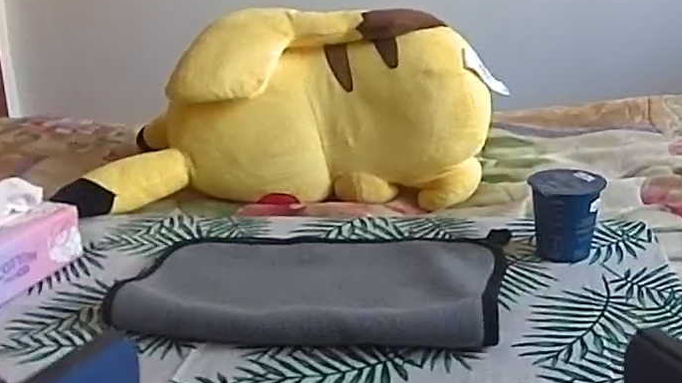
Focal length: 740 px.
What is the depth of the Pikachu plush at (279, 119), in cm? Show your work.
True span ≈ 20.8 cm
Opposite edges: (278, 9), (281, 193)
Span in pixels = √((281 - 278)² + (193 - 9)²) = 184 px
Depth = focal length × true span / span in pixels = 740 × 20.8 / 184 = 83.7 cm
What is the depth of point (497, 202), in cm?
79.5
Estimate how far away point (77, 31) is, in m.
1.885
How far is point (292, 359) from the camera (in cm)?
47.1
